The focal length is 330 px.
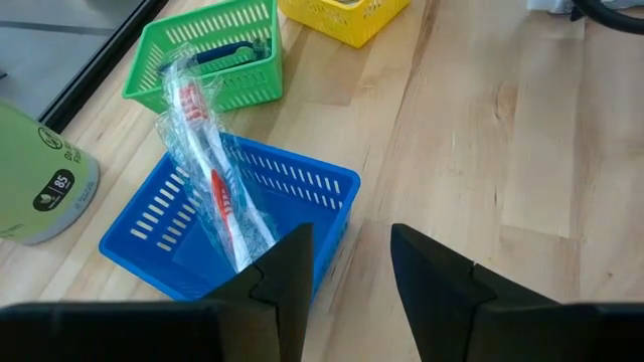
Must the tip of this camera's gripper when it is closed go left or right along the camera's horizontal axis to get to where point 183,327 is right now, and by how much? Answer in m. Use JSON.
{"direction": "left", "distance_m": 0.025}

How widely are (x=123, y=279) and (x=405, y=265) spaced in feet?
0.878

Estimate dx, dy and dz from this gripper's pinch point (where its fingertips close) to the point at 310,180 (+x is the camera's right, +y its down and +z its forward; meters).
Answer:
(-0.020, -0.021, 0.122)

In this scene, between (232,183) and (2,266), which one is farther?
(2,266)

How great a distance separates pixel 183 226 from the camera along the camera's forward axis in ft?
0.884

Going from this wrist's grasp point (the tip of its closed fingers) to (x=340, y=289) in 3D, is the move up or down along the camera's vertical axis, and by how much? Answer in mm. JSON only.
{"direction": "down", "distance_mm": 54}

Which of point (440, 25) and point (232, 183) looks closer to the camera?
point (232, 183)

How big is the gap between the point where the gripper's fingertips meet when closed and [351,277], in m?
0.128

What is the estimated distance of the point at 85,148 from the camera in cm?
36.6

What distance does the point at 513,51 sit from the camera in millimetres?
293

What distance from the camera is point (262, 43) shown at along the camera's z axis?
357 millimetres

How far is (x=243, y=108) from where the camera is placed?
0.336m

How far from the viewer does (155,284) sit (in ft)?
0.643

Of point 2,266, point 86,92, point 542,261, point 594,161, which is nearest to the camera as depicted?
point 542,261

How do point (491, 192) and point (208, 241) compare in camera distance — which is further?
point (208, 241)

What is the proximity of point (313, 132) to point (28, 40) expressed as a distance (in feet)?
10.982

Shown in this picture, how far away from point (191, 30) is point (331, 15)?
0.521ft

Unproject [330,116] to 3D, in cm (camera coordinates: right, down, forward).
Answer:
(0.5, -6.3, 30.4)

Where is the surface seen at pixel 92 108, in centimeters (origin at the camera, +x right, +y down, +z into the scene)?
(-28.9, -9.4, 40.1)

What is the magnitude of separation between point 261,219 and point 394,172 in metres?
0.112

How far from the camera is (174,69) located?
0.725 feet

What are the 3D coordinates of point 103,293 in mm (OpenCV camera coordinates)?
(-184, 91, 268)

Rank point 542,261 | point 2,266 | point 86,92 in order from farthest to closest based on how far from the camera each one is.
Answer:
point 86,92
point 2,266
point 542,261

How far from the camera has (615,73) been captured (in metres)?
0.259

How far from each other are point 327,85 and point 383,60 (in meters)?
0.062

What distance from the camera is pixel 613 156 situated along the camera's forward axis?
22.8cm

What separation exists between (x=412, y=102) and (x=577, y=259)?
0.170m
